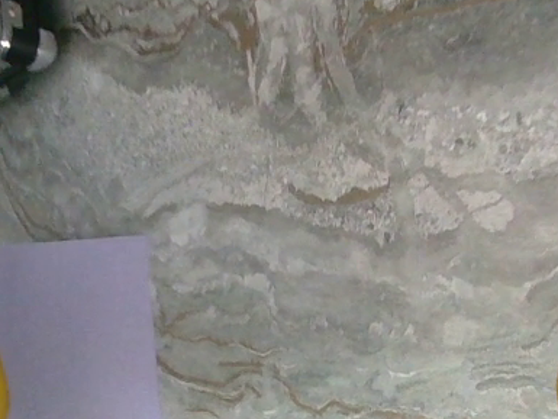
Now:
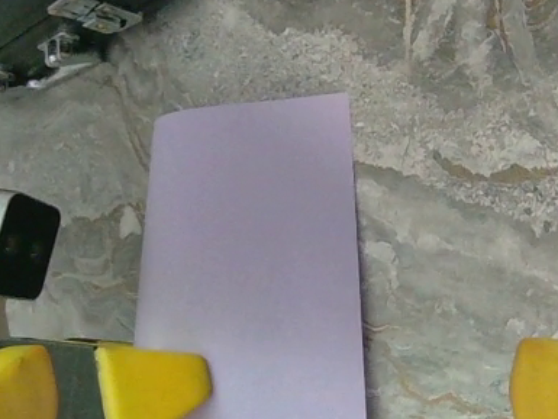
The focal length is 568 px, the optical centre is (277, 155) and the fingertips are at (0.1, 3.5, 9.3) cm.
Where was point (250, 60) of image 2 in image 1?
[118, 120]
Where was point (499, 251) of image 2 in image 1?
[353, 265]
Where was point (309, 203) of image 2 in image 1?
[188, 249]
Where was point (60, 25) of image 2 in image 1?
out of view
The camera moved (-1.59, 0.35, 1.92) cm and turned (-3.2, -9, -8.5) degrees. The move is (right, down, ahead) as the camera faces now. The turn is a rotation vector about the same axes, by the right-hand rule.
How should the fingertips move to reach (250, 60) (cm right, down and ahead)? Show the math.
Match in image 1: (118, 120)
Lens distortion: small
With the camera's turn undone = (118, 120) rotated by (3.2, 9, 8.5) degrees = (219, 73)
Disparity in x = 219 - 250 = -31 px
Pixels from centre = 219 - 277 = -58 px
Depth = (focal length · move right - pixels from centre · move ahead) / disparity = (568 · (-1.59) - (-58) · 1.92) / (-31) = (-903.12 - (-111.36)) / (-31) = -791.76 / (-31) = 25.5 cm
Right of the camera = (x - centre x) · depth / focal length = (250 - 277) · 25.5 / 568 = -1.2 cm
Down from the camera = (y - centre y) · depth / focal length = (60 - 155) · 25.5 / 568 = -4.3 cm
From the fingertips = (right, down, depth) - fingertips = (-1.2, -4.3, 25.5) - (0.1, 3.5, 9.3) = (-1.3, -7.8, 16.2) cm
Is that point where the fingertips would close? no
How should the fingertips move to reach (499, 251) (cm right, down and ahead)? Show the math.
Match in image 1: (353, 265)
Lens distortion: small
With the camera's turn undone = (353, 265) rotated by (3.2, 9, 8.5) degrees = (430, 252)
Disparity in x = 430 - 499 = -69 px
Pixels from centre = 430 - 277 = 153 px
Depth = (focal length · move right - pixels from centre · move ahead) / disparity = (568 · (-1.59) - 153 · 1.92) / (-69) = (-903.12 - 293.76) / (-69) = -1196.88 / (-69) = 17.3 cm
Right of the camera = (x - centre x) · depth / focal length = (499 - 277) · 17.3 / 568 = 6.8 cm
Down from the camera = (y - centre y) · depth / focal length = (251 - 155) · 17.3 / 568 = 2.9 cm
From the fingertips = (right, down, depth) - fingertips = (6.8, 2.9, 17.3) - (0.1, 3.5, 9.3) = (6.7, -0.6, 8.0) cm
Is that point where the fingertips would close? no
